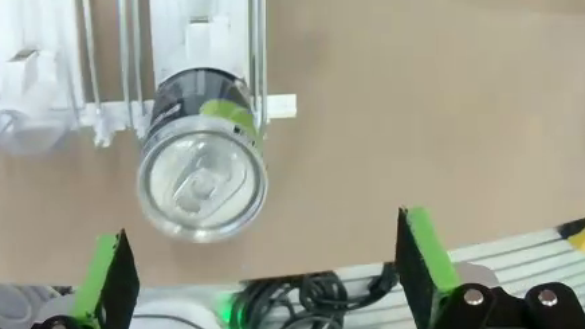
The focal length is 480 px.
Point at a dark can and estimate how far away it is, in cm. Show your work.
Location: (201, 177)
Edges: (141, 155), (260, 155)
Apparent span = 260 − 141 = 119 px
True span ≈ 4.9 cm
Depth = focal length × true span ÷ apparent span = 480 × 4.9 ÷ 119 = 19.8 cm
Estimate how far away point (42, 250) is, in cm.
37.1
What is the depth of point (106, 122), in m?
0.333
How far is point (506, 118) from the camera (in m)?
0.372
